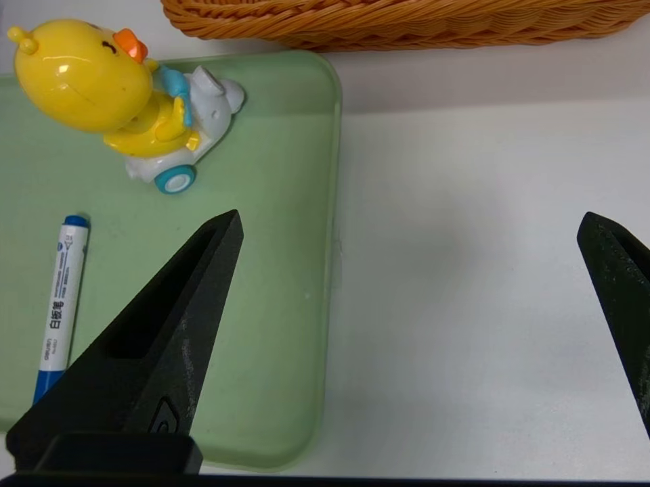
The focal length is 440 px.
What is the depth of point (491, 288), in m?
0.256
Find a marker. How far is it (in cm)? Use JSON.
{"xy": [73, 230], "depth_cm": 30.1}
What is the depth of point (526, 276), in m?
0.254
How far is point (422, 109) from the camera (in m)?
0.286
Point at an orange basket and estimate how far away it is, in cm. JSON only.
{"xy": [311, 24], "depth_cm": 21.2}
